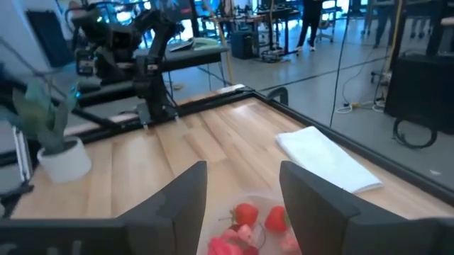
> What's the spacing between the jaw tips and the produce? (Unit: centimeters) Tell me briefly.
Around 27.5 cm, I'd say.
